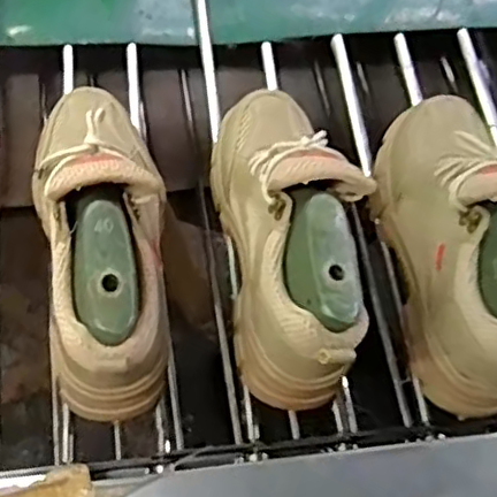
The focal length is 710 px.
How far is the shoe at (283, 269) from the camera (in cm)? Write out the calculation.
Edges: (289, 95), (289, 411)
True span across the line of sight ≈ 24.6 cm
Apparent span = 411 - 95 = 316 px
Distance = focal length × true span / apparent span = 710 × 24.6 / 316 = 55.3 cm
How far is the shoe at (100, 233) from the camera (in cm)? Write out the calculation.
Edges: (88, 86), (123, 420)
True span across the line of sight ≈ 25.5 cm
Apparent span = √((123 - 88)² + (420 - 86)²) = 336 px
Distance = focal length × true span / apparent span = 710 × 25.5 / 336 = 53.9 cm
